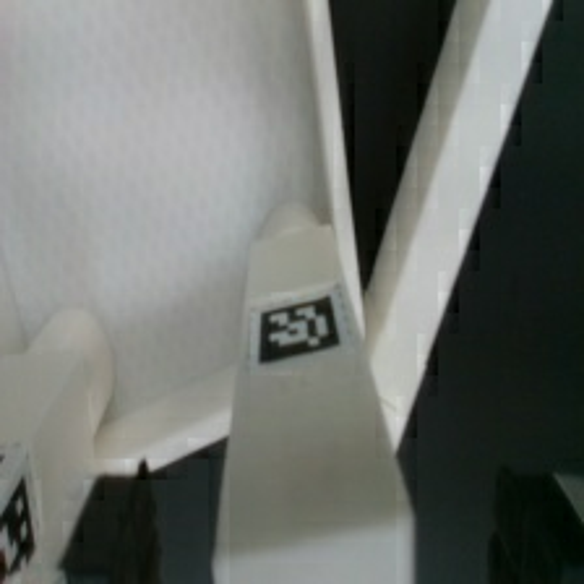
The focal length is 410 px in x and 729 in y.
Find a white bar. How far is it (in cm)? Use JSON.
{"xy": [486, 58], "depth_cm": 15.0}
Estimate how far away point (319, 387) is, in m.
0.091
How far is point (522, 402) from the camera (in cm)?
21.3
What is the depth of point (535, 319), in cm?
20.4
